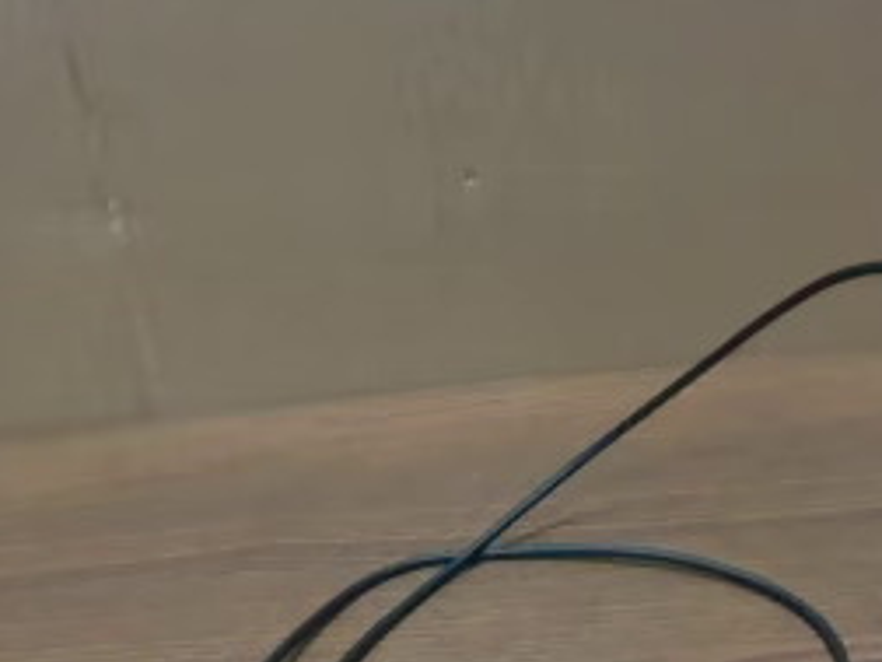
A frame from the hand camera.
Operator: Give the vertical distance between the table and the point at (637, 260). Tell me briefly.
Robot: Its height is 56 mm.
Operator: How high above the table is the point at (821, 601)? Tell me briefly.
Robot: It's 0 mm up.
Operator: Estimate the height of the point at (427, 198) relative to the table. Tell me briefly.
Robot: It's 102 mm up.
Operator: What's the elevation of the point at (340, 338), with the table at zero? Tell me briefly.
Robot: Its height is 32 mm.
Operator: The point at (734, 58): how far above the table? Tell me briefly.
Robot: Its height is 152 mm.
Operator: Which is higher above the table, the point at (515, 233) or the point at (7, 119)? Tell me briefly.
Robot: The point at (7, 119) is higher.
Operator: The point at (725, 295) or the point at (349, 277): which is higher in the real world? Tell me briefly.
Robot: It's the point at (349, 277).
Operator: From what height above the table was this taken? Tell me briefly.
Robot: It's 256 mm up.
